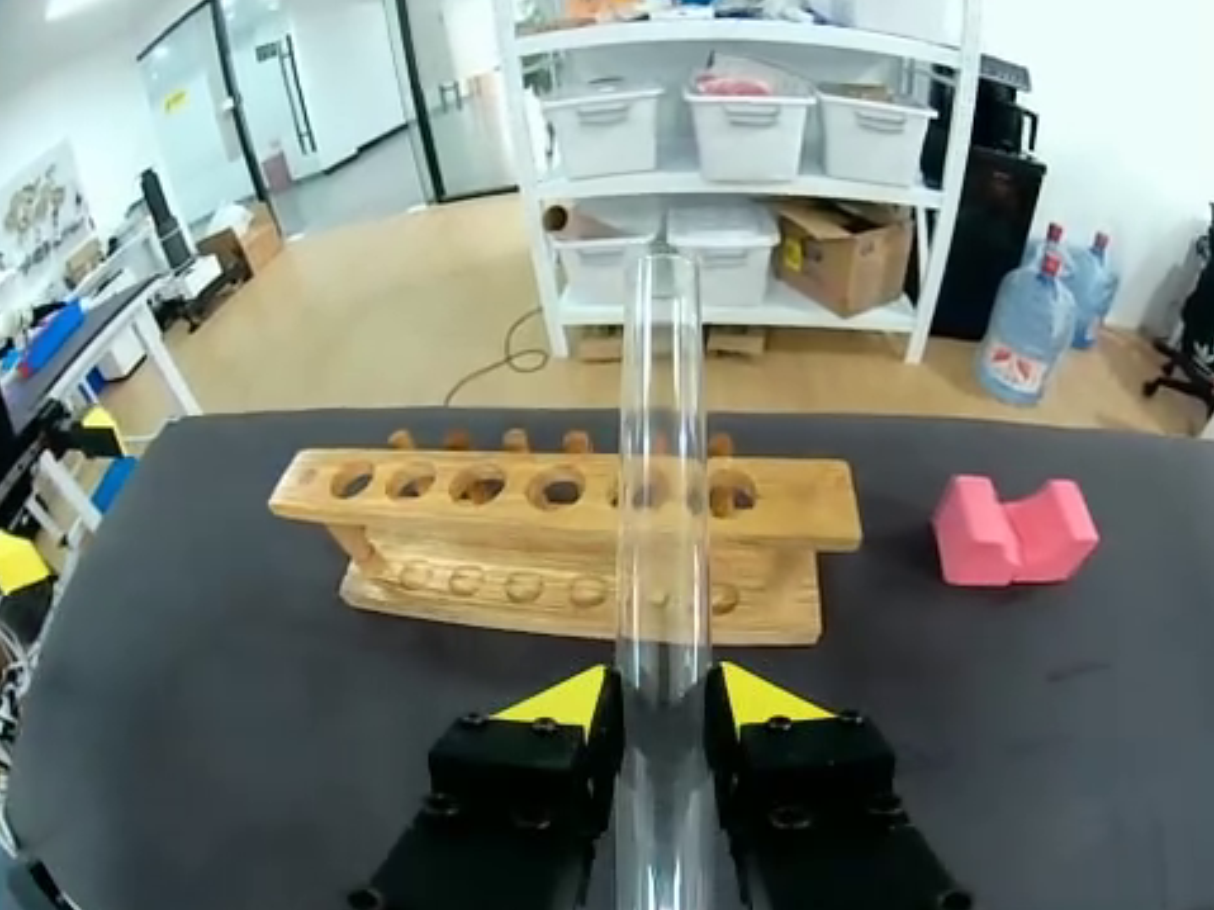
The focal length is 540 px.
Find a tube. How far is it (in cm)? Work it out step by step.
Position in the image: (665, 634)
Edge pixels: (617, 652), (708, 652)
Size in pixels = 708 − 617 = 91 px
Actual size ≈ 1.8 cm
Distance from the camera = focal length × actual size / size in pixels = 540 × 1.8 / 91 = 10.7 cm
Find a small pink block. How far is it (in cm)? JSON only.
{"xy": [979, 556], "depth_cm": 22.8}
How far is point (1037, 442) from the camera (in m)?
0.31
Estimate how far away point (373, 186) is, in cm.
317.9
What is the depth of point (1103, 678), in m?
0.20
